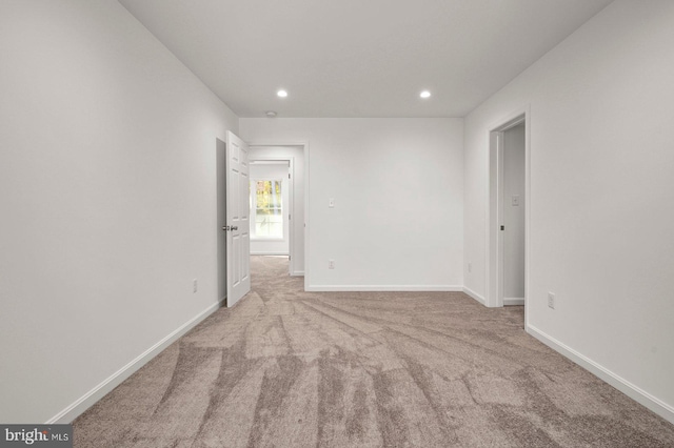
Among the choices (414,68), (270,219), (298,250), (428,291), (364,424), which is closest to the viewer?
(364,424)

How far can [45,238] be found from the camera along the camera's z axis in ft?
4.98

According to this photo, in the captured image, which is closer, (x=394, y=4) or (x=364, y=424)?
(x=364, y=424)

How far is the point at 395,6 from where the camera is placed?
206 cm

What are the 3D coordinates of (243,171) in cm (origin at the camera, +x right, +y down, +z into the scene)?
(-119, -66, 414)

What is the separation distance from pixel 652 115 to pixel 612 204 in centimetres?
54

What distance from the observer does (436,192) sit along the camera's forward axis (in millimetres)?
4473

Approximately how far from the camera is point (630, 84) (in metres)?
1.92

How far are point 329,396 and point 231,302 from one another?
85.9 inches

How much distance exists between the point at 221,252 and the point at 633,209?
11.9 ft

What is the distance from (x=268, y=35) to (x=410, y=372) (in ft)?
8.46

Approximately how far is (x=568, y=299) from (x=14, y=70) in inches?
137

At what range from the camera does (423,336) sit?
2828mm

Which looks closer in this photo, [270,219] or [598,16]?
[598,16]

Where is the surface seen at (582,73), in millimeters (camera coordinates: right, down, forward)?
(1712, -1052, 2266)

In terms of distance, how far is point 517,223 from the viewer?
147 inches

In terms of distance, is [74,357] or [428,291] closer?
[74,357]

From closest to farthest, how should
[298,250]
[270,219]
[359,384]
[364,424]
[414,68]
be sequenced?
1. [364,424]
2. [359,384]
3. [414,68]
4. [298,250]
5. [270,219]

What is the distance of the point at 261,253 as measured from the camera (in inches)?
340

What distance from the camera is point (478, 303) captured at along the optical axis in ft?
12.7

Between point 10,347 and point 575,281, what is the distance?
3.23 m

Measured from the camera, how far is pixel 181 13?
6.98 ft

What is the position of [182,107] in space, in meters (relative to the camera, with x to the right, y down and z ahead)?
(-1.35, -1.02, 2.85)
